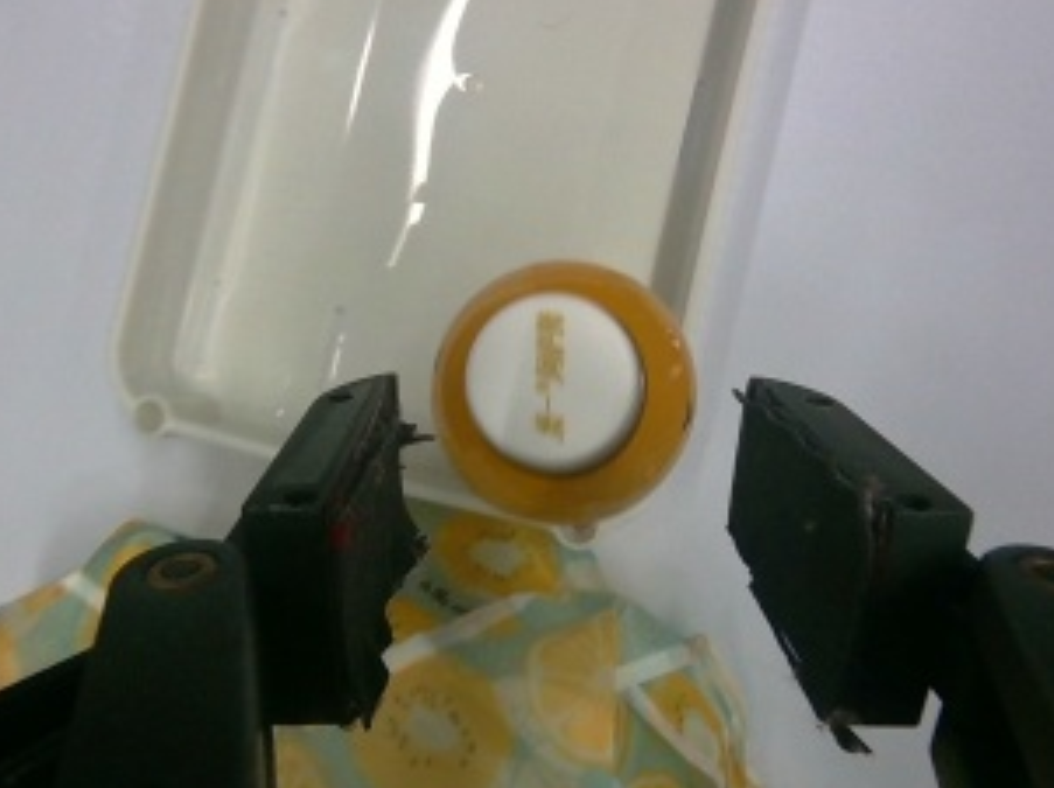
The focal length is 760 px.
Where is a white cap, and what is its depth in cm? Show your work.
Location: (555, 383)
Edges: (491, 320), (618, 446)
Size in the image = √((618 - 491)² + (446 - 320)²) = 179 px
Actual size ≈ 3.0 cm
Distance = focal length × actual size / size in the image = 760 × 3.0 / 179 = 12.7 cm
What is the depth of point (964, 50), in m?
0.278
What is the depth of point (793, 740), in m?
0.282
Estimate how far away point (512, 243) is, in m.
0.300
